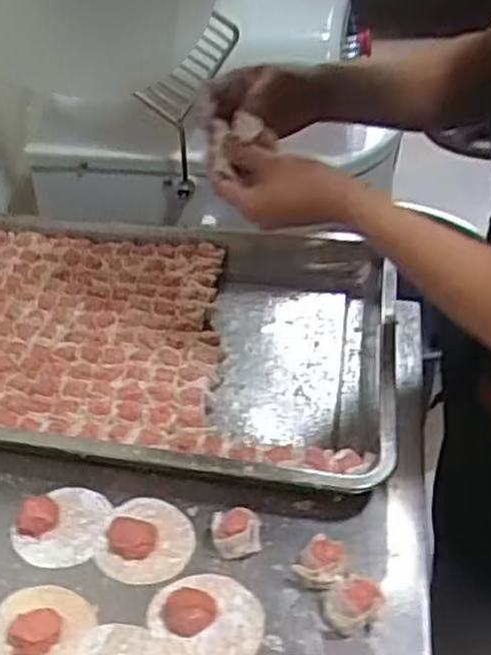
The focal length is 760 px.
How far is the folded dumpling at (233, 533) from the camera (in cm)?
61.2
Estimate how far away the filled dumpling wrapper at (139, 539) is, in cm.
63.4
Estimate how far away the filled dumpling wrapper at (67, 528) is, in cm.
64.9
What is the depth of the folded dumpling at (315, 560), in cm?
58.2
